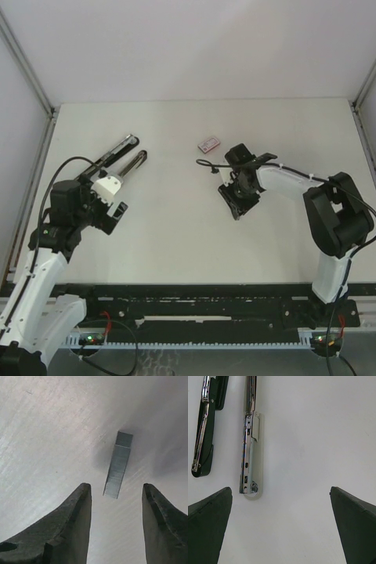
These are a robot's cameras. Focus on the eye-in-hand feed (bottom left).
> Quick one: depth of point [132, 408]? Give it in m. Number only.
0.134
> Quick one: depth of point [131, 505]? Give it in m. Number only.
0.172
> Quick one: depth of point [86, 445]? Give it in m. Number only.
0.152
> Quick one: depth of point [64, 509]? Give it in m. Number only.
0.107
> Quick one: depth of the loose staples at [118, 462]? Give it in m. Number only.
0.148
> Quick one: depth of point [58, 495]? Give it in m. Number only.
0.178
